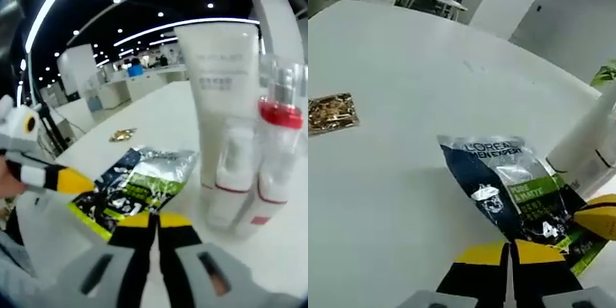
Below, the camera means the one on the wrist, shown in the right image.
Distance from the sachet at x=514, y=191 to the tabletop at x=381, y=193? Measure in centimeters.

10.8 centimetres

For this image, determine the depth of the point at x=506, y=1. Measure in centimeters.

206.5 centimetres

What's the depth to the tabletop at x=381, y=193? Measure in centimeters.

15.9 centimetres

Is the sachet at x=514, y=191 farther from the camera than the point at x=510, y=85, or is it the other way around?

The point at x=510, y=85

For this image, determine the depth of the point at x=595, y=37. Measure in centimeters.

194.0 centimetres

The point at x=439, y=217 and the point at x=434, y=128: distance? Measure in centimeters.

11.3 centimetres

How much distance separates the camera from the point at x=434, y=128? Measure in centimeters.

24.1 centimetres

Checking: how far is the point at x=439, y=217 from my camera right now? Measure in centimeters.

16.5 centimetres

